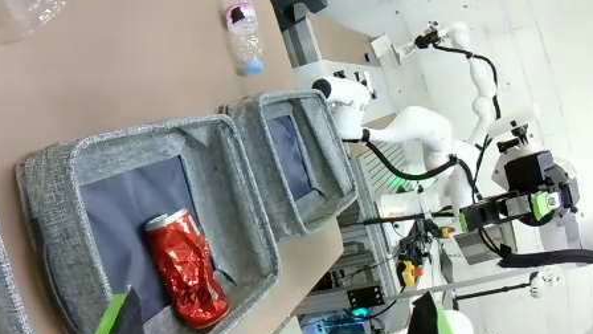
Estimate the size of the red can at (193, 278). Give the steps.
True span ≈ 13.1 cm
Endpoints: (164, 214), (213, 323)
Span in pixels = √((213 - 164)² + (323 - 214)²) = 120 px
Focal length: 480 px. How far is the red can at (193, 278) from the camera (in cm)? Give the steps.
Depth = focal length × true span / span in pixels = 480 × 13.1 / 120 = 52.4 cm
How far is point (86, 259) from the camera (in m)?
0.356
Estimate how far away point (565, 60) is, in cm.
288.0
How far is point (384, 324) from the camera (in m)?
2.341
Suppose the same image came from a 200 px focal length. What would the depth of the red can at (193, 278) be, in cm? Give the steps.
Depth = focal length × true span / span in pixels = 200 × 13.1 / 120 = 21.8 cm
